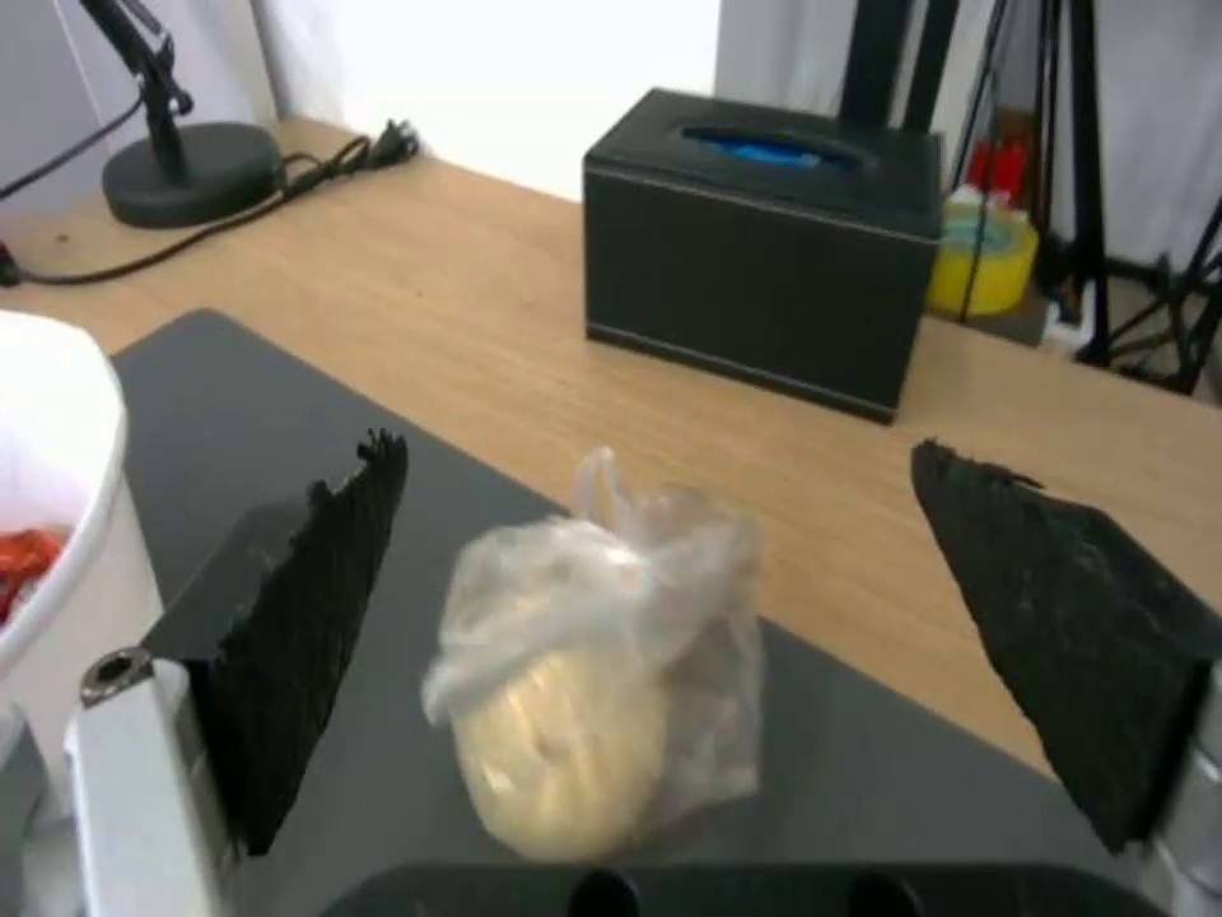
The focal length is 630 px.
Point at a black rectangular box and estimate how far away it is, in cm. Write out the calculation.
Location: (761, 240)
Edge pixels: (584, 222), (926, 281)
Span in the image = √((926 − 584)² + (281 − 222)²) = 347 px
Physical span ≈ 19.5 cm
Distance from the camera = focal length × physical span ÷ span in the image = 630 × 19.5 ÷ 347 = 35.4 cm
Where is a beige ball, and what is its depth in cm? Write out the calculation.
Location: (561, 755)
Edge pixels: (458, 755), (663, 755)
Span in the image = 663 − 458 = 205 px
Physical span ≈ 6.8 cm
Distance from the camera = focal length × physical span ÷ span in the image = 630 × 6.8 ÷ 205 = 20.9 cm
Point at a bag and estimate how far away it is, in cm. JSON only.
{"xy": [596, 676], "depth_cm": 19.4}
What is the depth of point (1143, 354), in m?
1.700
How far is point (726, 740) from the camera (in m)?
0.213
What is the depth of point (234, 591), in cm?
7.9
